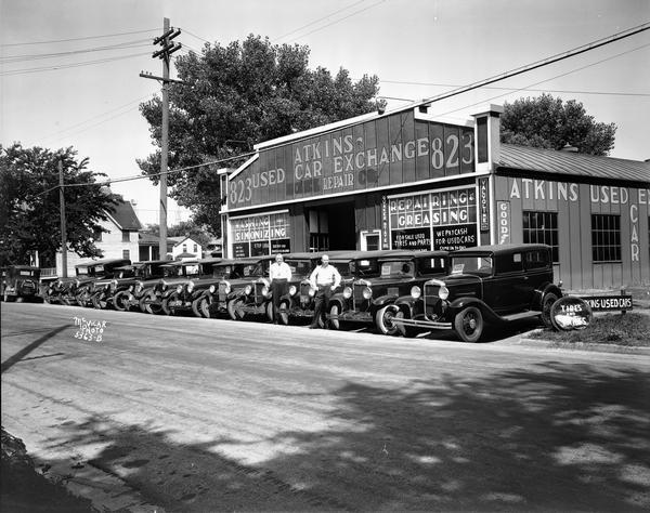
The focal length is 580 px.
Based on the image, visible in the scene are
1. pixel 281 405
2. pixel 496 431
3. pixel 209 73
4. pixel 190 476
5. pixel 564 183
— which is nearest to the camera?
pixel 190 476

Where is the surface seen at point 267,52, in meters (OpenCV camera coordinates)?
(-3.50, -12.33, 35.03)

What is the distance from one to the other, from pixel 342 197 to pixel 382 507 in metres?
19.7

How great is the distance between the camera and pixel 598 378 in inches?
276

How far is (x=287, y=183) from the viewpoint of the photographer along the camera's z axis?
25.6 m

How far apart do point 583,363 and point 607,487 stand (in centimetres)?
483

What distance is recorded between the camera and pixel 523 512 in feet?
11.1

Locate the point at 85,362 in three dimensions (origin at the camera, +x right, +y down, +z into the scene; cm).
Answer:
(-370, 163, 894)

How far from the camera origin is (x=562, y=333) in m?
10.6

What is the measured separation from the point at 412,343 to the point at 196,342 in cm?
412

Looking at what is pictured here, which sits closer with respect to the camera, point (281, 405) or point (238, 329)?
point (281, 405)

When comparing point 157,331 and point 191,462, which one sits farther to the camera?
point 157,331

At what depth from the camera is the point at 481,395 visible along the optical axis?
618cm

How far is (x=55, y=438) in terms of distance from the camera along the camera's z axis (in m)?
5.06

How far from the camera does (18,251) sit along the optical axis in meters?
25.0

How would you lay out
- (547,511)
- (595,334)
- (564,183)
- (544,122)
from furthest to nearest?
(544,122) > (564,183) > (595,334) > (547,511)

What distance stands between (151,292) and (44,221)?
1597 cm

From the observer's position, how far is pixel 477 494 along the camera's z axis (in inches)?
143

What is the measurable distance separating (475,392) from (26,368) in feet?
20.7

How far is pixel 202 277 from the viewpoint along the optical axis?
19.0 m

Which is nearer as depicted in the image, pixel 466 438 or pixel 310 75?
pixel 466 438

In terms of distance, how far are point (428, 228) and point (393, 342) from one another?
8.99 m

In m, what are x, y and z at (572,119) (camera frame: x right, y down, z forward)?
(19.25, -10.66, 45.12)
